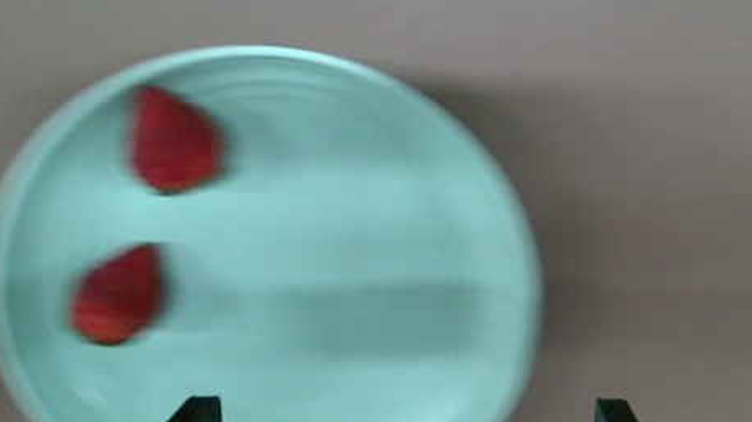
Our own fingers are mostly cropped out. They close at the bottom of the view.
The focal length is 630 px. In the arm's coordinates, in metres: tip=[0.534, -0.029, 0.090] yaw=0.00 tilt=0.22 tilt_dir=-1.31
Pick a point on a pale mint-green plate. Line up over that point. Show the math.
Pale mint-green plate: pixel (353, 273)
Where the gripper would land: (410, 263)
Offset right in the picture ≈ -0.023 m
Offset up in the picture ≈ -0.003 m
Picture right, in the arm's axes = (cos(yaw), sin(yaw)) = (cos(0.00), sin(0.00)) = (1.000, 0.000)
Picture up, in the arm's axes = (-sin(yaw), cos(yaw)) = (0.000, 1.000)
Move = offset right × picture right + offset up × picture up = -0.023 × (1.000, 0.000) + (-0.003) × (0.000, 1.000) = (-0.023, -0.003) m
New position = tip + move = (0.534, -0.029) + (-0.023, -0.003) = (0.511, -0.032) m
Distance to move = √((-0.023)² + (-0.003)²) = 0.023 m
Already lined up (within 0.02 m)? 0.023 ≥ 0.02, so no
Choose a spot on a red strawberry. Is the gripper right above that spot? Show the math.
Red strawberry: pixel (117, 296)
Where the gripper would land: (410, 263)
Offset right in the picture ≈ -0.105 m
Offset up in the picture ≈ 0.003 m
Picture right, in the arm's axes = (cos(yaw), sin(yaw)) = (cos(0.00), sin(0.00)) = (1.000, 0.000)
Picture up, in the arm's axes = (-sin(yaw), cos(yaw)) = (0.000, 1.000)
Move = offset right × picture right + offset up × picture up = -0.105 × (1.000, 0.000) + 0.003 × (0.000, 1.000) = (-0.105, 0.003) m
New position = tip + move = (0.534, -0.029) + (-0.105, 0.003) = (0.429, -0.026) m
Distance to move = √((-0.105)² + 0.003²) = 0.105 m
Lined up (within 0.02 m)? 0.105 ≥ 0.02, so no
